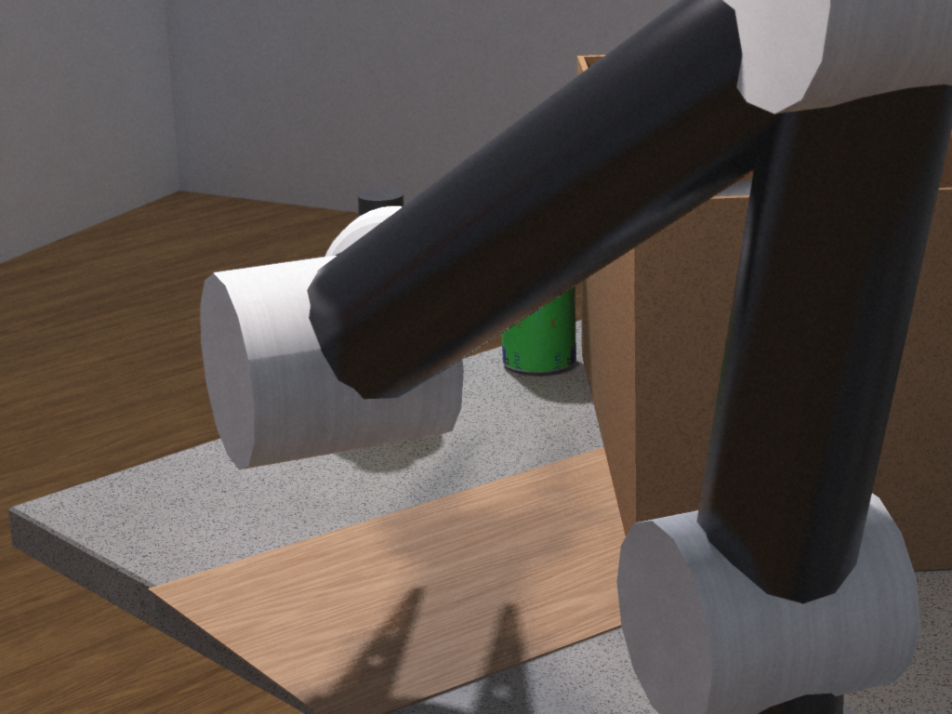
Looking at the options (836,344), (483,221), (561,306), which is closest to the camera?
(836,344)

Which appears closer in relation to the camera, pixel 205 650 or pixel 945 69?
pixel 945 69

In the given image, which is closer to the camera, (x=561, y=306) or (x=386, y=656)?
(x=386, y=656)

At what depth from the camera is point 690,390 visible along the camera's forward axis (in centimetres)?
115.6

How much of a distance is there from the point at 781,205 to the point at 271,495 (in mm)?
605

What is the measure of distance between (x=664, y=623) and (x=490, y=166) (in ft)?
0.686

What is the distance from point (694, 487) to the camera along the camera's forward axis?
1.175 m

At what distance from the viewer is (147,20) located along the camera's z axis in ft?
16.783

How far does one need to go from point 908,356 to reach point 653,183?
0.381 meters

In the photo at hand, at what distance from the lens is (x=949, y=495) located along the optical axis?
1.182m

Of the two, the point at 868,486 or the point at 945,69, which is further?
the point at 868,486

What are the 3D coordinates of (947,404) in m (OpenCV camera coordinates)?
(0.257, 0.026, 1.163)

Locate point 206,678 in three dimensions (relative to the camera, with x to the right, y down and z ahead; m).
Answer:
(-0.365, 0.436, 2.896)

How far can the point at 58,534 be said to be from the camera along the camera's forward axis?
128.5cm

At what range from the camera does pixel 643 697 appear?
107.0 centimetres

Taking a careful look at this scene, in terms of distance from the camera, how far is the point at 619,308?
1228 millimetres

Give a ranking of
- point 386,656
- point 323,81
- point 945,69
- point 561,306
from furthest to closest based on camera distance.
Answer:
1. point 323,81
2. point 561,306
3. point 386,656
4. point 945,69

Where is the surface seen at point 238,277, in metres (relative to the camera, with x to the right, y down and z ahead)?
(-0.107, -0.036, 0.961)

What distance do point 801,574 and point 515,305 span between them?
0.530ft

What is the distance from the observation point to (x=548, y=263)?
86.3 centimetres

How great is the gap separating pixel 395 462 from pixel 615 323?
0.647ft

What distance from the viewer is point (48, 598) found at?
3.145 meters

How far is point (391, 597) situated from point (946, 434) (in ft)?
1.044
